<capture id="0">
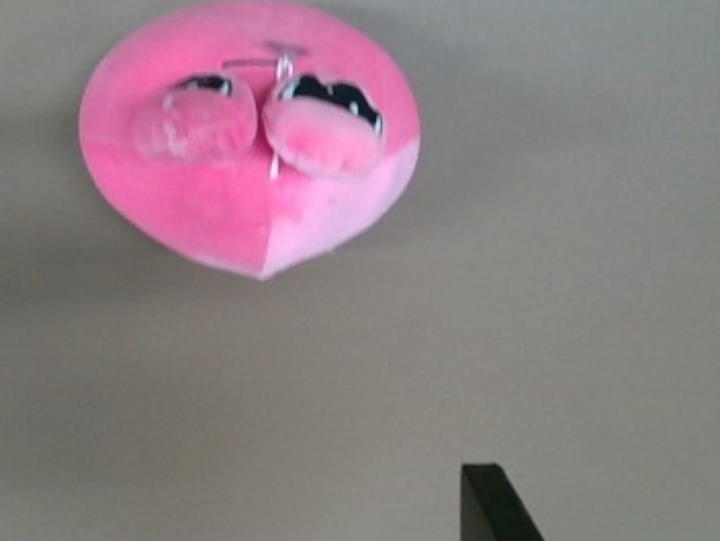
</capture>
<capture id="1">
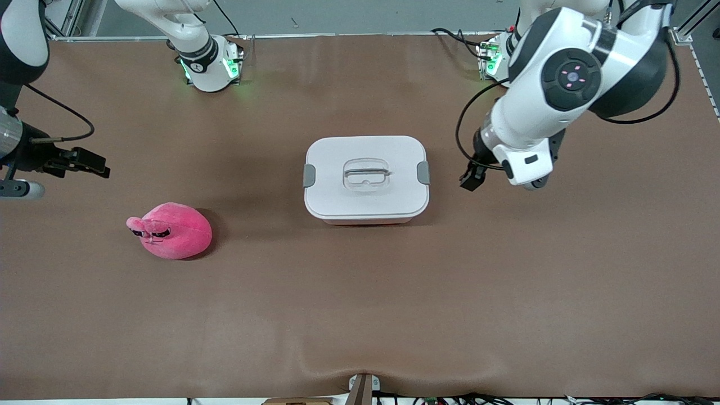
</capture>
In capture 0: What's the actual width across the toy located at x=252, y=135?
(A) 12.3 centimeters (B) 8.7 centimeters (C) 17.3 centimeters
C
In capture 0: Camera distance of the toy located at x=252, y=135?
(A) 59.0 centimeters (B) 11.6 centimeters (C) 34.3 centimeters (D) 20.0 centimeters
C
